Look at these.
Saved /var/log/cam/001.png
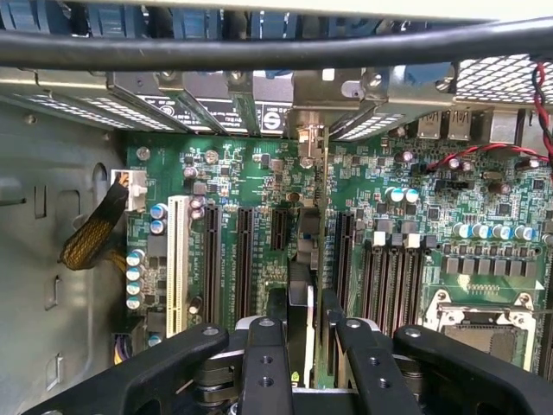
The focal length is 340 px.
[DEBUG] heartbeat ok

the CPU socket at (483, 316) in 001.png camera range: 221 millimeters
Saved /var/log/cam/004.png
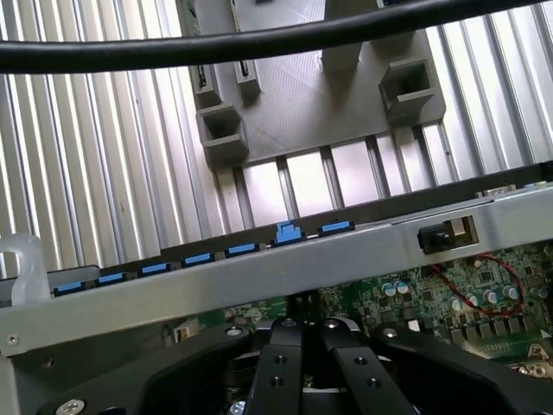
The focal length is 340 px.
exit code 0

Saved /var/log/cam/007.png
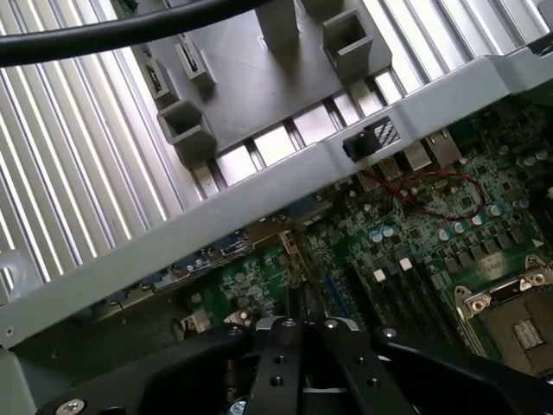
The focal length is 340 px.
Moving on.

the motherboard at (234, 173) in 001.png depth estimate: 211 millimeters
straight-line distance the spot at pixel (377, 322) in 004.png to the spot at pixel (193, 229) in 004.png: 171 millimeters
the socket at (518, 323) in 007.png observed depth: 247 millimeters
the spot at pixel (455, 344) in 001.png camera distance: 97 millimeters
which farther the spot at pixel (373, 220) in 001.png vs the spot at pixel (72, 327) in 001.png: The spot at pixel (373, 220) in 001.png
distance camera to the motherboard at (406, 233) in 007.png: 264 millimeters
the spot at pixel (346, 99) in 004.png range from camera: 290 millimeters
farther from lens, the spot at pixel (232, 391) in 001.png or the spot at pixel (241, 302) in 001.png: The spot at pixel (241, 302) in 001.png
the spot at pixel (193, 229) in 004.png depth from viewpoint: 302 millimeters
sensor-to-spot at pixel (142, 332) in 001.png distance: 210 millimeters
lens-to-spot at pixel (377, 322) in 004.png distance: 262 millimeters
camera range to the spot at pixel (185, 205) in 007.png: 315 millimeters
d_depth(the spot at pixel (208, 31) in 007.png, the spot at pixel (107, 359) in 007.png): 123 millimeters
